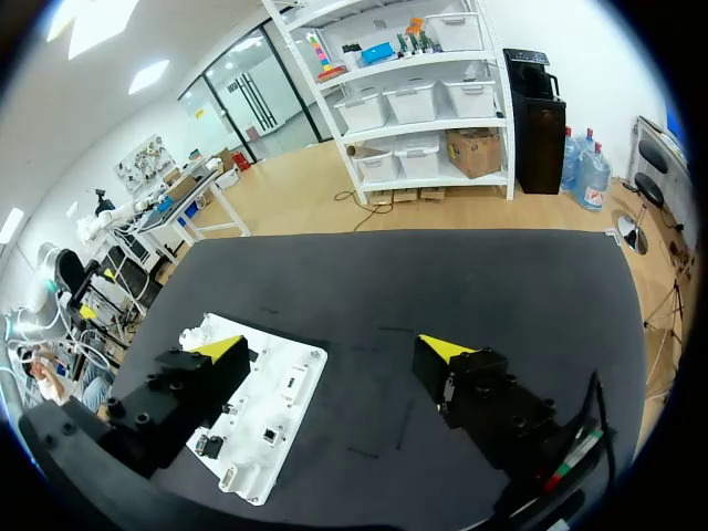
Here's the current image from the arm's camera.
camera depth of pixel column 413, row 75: 1.199 m
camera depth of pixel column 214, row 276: 0.531 m
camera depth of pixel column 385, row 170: 1.475 m
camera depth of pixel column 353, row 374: 0.258 m
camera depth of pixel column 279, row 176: 2.752 m
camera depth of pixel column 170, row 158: 2.847 m
